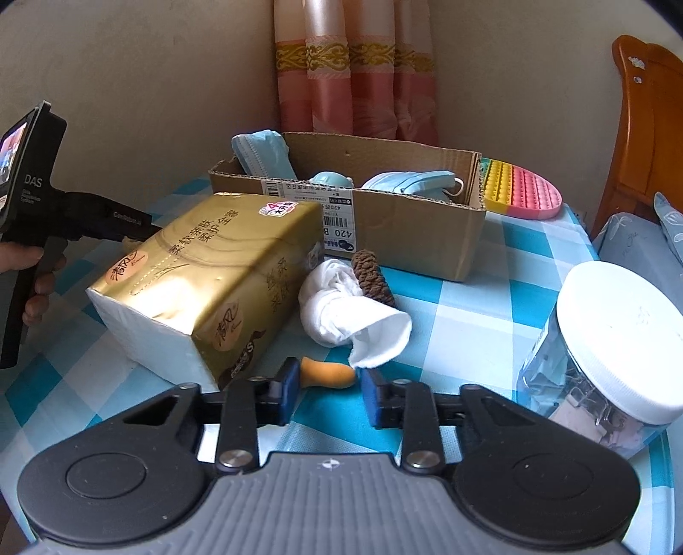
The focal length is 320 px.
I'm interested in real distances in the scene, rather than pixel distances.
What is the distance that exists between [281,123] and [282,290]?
0.566 metres

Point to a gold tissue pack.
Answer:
[205,277]

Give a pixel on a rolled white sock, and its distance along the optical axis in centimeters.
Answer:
[350, 305], 15.9 centimeters

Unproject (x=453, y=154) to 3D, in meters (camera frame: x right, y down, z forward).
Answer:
(0.124, -0.140, 0.284)

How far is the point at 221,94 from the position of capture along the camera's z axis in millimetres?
443

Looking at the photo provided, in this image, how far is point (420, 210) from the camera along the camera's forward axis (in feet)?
0.670

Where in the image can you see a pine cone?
(372,275)

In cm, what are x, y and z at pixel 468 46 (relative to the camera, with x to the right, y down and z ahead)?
(43.7, -78.7, 71.5)

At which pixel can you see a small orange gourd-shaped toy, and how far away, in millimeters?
(328,372), 160 millimeters

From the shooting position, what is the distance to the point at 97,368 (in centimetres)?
17.5

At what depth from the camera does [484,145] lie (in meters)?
0.912

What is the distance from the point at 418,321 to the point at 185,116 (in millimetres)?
443

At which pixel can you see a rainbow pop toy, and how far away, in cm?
[525, 188], 36.9 cm

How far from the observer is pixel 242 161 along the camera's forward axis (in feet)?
0.902

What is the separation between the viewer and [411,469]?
0.055 meters

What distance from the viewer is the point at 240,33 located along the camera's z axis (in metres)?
0.415

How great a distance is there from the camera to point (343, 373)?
161mm

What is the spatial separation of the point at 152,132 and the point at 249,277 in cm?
35.7

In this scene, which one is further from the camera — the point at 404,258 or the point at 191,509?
the point at 404,258

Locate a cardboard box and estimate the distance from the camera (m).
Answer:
[384,213], 0.216 m

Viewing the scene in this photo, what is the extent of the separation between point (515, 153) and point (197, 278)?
1115 millimetres

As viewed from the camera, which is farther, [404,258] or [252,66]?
[252,66]

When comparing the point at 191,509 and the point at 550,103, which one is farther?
the point at 550,103
